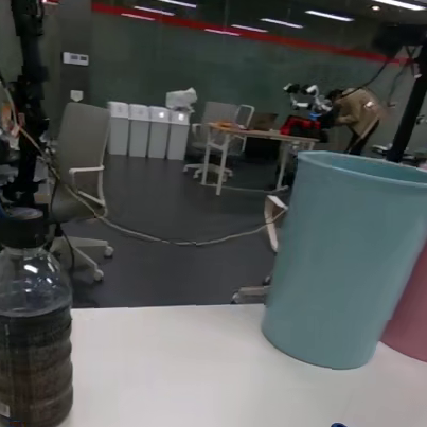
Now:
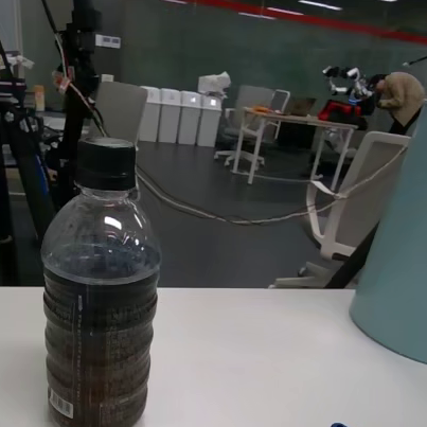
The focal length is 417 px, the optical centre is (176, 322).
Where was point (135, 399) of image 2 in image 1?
[59, 401]
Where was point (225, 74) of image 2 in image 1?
[191, 90]
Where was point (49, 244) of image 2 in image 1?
out of view
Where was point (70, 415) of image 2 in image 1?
[7, 415]
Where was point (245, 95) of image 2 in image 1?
[210, 111]
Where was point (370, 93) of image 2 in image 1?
[329, 109]
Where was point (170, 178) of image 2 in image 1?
[139, 191]
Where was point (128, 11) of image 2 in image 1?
[95, 29]
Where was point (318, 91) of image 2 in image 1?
[281, 106]
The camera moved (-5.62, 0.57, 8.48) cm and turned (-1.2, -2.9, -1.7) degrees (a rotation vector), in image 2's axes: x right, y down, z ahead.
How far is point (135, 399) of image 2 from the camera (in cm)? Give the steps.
Same point in image 1: (59, 401)
Lens distortion: small
Without the rotation = (59, 401) rotated by (1.2, 2.9, 1.7) degrees = (80, 388)
Disparity in x = 80 - 135 = -55 px
Pixels from centre = 80 - 176 = -96 px
Depth = (focal length * move right - pixels from centre * move ahead) / disparity = (417 * (-5.62) - (-96) * 8.48) / (-55) = (-2343.54 - (-814.08)) / (-55) = -1529.46 / (-55) = 27.8 cm
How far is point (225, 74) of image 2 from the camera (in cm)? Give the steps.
Same point in image 1: (191, 90)
Lens distortion: small
Without the rotation = (191, 90) rotated by (1.2, 2.9, 1.7) degrees = (220, 78)
Disparity in x = 220 - 225 = -5 px, too small to triangulate
Estimated depth ~ 602.5 cm
